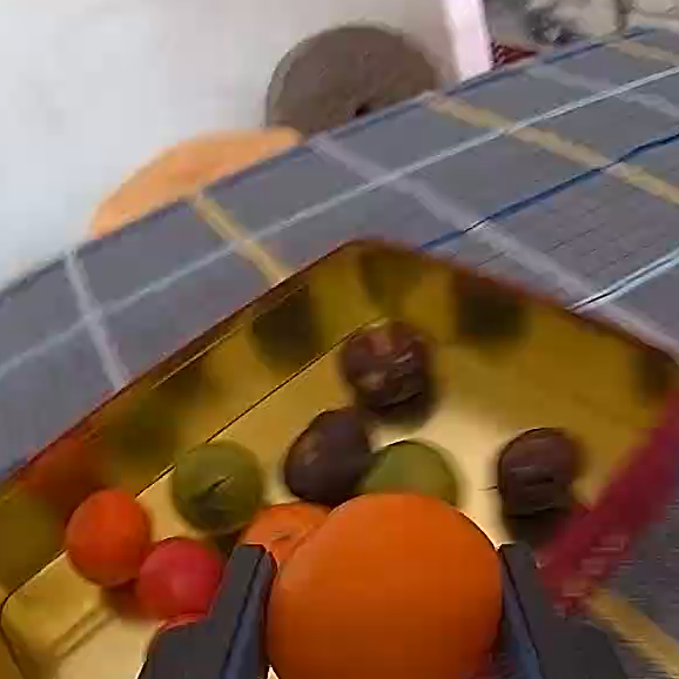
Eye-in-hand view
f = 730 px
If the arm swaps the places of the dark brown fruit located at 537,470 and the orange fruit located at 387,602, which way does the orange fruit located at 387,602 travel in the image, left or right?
Right
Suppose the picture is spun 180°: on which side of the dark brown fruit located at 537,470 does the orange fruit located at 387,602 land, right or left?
Right
